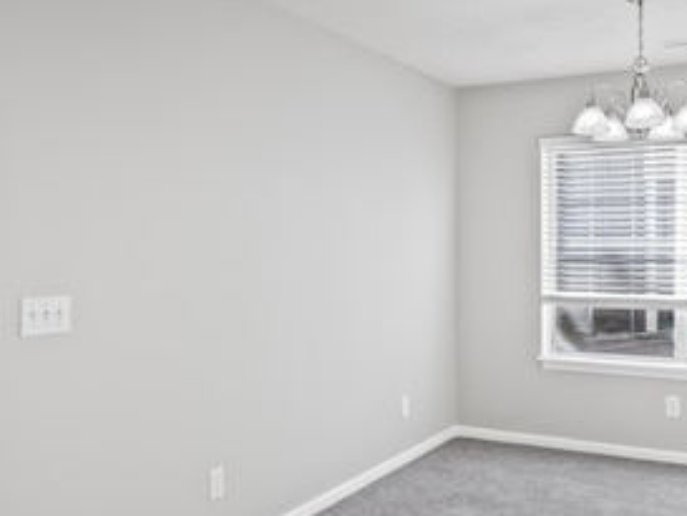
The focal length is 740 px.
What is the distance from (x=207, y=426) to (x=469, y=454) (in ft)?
7.29

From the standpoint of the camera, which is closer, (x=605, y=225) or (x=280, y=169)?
(x=280, y=169)

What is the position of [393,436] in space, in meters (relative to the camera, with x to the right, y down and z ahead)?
(0.33, 1.13, 4.64)

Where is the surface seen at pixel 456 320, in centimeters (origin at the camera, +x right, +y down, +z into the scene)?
(85, 47, 539)

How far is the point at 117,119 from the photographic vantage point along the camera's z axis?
114 inches

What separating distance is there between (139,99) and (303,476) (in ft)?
6.63

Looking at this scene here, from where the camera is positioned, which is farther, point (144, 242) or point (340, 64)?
point (340, 64)

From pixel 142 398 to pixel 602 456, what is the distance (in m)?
3.12

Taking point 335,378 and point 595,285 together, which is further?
point 595,285

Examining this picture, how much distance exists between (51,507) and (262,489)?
113 centimetres

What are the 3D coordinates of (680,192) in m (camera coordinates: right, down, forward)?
(2.19, -0.42, 4.56)

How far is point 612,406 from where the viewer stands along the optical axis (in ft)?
15.6

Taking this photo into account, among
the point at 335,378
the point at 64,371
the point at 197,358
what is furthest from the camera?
the point at 335,378

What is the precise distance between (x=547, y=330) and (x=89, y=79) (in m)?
3.43

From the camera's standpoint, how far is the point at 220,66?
3372 millimetres

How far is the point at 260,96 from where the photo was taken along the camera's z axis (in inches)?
142

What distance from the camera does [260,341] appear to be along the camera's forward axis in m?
3.60

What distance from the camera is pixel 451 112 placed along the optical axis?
533 cm

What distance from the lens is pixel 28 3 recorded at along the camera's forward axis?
2.61 metres

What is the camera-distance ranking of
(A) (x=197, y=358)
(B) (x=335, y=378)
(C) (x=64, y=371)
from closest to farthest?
(C) (x=64, y=371) → (A) (x=197, y=358) → (B) (x=335, y=378)

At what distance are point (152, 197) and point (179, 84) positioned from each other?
495 millimetres

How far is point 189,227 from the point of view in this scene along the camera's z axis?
10.6 feet

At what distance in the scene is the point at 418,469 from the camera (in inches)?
181
